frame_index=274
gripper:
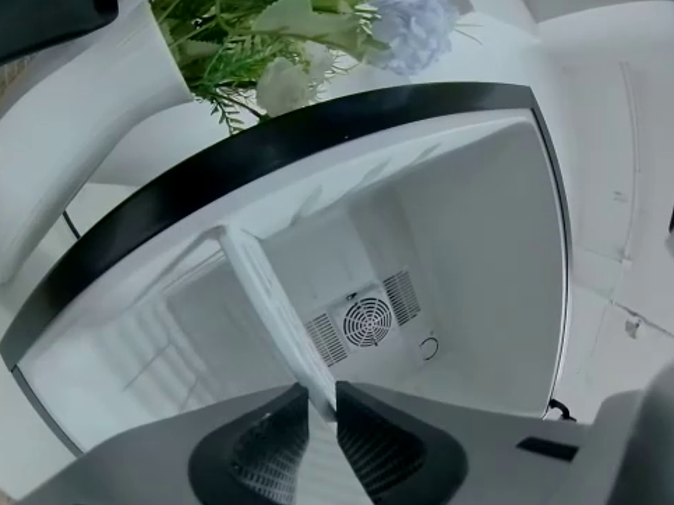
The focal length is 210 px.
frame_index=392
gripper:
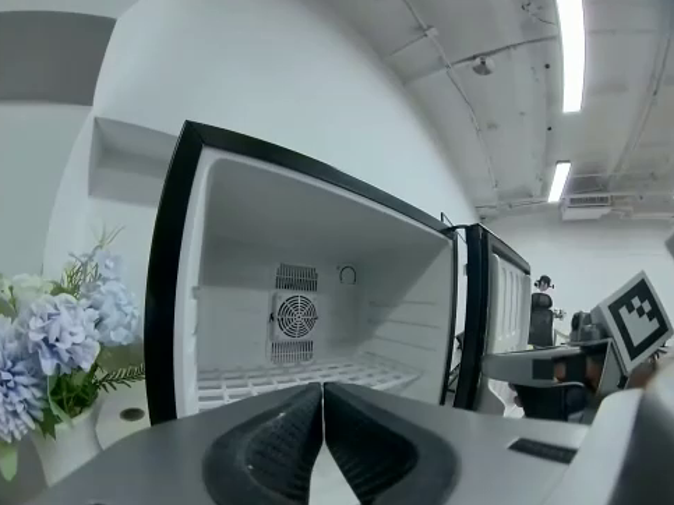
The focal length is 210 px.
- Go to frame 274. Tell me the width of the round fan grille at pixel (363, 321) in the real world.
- 83 mm
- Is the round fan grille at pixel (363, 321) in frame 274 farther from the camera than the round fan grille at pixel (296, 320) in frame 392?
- no
